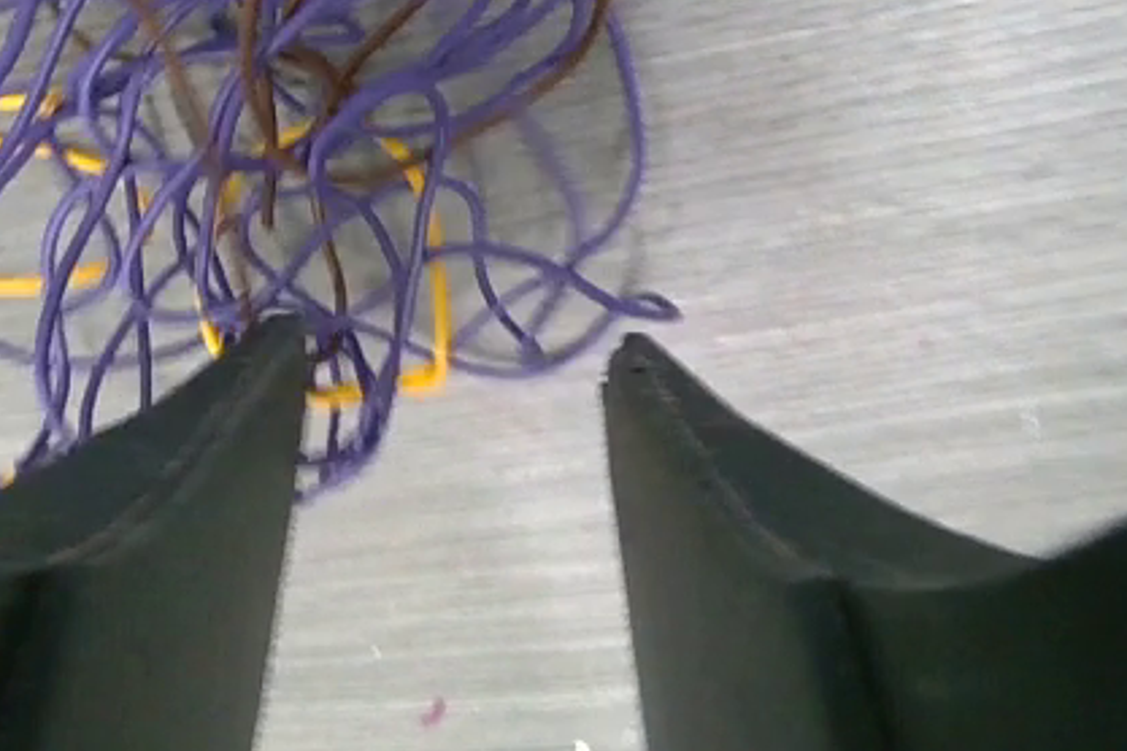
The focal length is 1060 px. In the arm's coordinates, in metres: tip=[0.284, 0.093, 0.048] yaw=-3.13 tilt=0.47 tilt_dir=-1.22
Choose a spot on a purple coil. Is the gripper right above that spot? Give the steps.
Purple coil: at (79, 90)
Where the gripper would land: (491, 238)
Gap right in the image ≈ -0.065 m
Gap up in the image ≈ 0.027 m
Image right, in the arm's axes = (cos(yaw), sin(yaw)) = (cos(-3.13), sin(-3.13)) = (-1.000, -0.012)
Image up, in the arm's axes = (-sin(yaw), cos(yaw)) = (0.012, -1.000)
Move = gap right × image right + gap up × image up = -0.065 × (-1.000, -0.012) + 0.027 × (0.012, -1.000) = (0.065, -0.026) m
Target = tip + move = (0.284, 0.093) + (0.065, -0.026) = (0.349, 0.067) m
Length of the move = √(0.065² + (-0.026)²) = 0.070 m
Lined up (within 0.02 m)? 0.070 ≥ 0.02, so no
